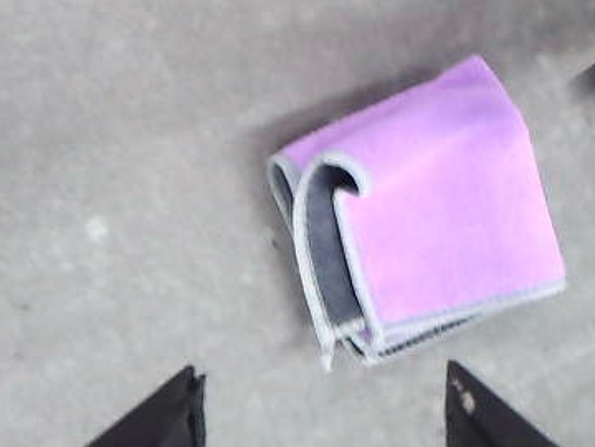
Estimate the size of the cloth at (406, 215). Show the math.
Physical size ≈ 12.7 cm
Endpoints: (297, 259), (535, 165)
Apparent size = √((535 − 297)² + (259 − 165)²) = 256 px
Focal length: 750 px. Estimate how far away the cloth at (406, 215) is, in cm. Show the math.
Depth = focal length × physical size / apparent size = 750 × 12.7 / 256 = 37.2 cm
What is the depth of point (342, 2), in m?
0.382
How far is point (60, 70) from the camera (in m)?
0.334
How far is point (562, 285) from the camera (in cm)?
36.8
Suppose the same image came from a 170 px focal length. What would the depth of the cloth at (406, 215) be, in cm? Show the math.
Depth = focal length × physical size / apparent size = 170 × 12.7 / 256 = 8.4 cm
